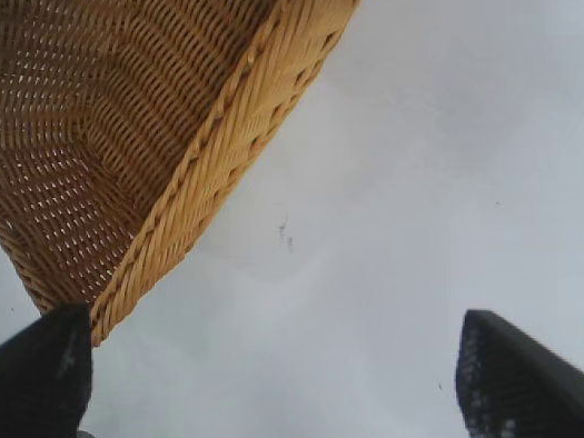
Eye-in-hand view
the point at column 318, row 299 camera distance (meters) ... 0.31
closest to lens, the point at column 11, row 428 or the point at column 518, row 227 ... point at column 11, row 428
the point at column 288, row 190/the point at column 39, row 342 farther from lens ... point at column 288, row 190
